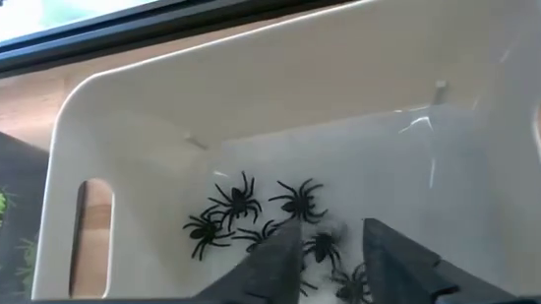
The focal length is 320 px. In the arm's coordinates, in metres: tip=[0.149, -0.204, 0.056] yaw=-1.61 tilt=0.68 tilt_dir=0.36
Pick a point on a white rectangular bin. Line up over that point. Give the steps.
White rectangular bin: at (477, 118)
Spot straight below the gripper: (363, 242)
Gap right in the image ≈ 0.062 m
Gap up in the image ≈ 0.060 m
Image right, in the arm's axes = (cos(yaw), sin(yaw)) = (cos(-1.61), sin(-1.61)) = (-0.039, -0.999)
Image up, in the arm's axes = (-sin(yaw), cos(yaw)) = (0.999, -0.039)
Move = gap right × image right + gap up × image up = 0.062 × (-0.039, -0.999) + 0.060 × (0.999, -0.039) = (0.058, -0.064) m
Target = tip + move = (0.149, -0.204) + (0.058, -0.064) = (0.207, -0.268) m
Length of the move = √(0.058² + (-0.064)²) = 0.086 m
Lined up before the move (within 0.02 m)? 0.086 ≥ 0.02, so no
